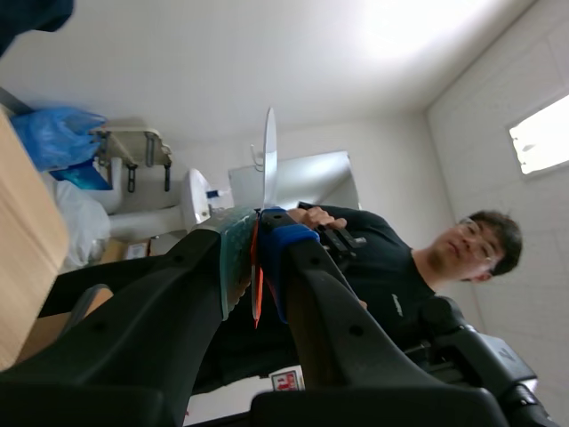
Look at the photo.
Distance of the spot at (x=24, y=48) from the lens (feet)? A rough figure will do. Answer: Somewhere near 4 feet.
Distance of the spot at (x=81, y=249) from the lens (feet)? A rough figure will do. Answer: Somewhere near 6 feet.
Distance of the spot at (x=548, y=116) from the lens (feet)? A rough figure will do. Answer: Somewhere near 5 feet.
